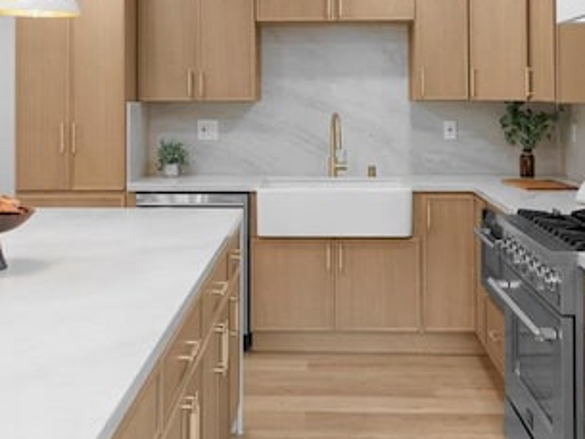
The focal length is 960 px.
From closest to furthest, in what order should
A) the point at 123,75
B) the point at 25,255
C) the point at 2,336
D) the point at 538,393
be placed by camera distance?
the point at 2,336
the point at 25,255
the point at 538,393
the point at 123,75

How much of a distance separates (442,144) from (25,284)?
12.3 ft

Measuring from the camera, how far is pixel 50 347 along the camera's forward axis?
161 cm

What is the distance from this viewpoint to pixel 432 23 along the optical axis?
5.15m

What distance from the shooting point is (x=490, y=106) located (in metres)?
5.54

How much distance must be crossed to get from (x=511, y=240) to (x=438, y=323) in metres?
1.62

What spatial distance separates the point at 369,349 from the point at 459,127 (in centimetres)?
142

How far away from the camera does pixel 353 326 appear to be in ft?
16.6

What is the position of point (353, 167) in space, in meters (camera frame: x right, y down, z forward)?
(0.36, -0.31, 5.63)

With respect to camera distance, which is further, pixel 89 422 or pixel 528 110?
pixel 528 110

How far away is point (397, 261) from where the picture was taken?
16.4 ft

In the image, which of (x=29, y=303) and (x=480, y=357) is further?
(x=480, y=357)

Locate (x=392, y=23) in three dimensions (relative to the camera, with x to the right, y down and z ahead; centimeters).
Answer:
(57, -112, 544)

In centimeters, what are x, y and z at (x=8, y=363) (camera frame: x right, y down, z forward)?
(-44, 22, 151)

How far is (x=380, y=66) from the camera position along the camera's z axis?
5.57 metres

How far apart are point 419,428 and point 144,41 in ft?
8.56

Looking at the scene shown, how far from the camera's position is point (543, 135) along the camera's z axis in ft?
17.7

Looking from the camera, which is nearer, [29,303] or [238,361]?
[29,303]

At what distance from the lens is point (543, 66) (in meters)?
4.76

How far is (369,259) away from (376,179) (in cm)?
72

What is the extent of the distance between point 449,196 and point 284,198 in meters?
0.85

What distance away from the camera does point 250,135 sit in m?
5.64

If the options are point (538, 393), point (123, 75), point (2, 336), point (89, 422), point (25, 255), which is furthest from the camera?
point (123, 75)
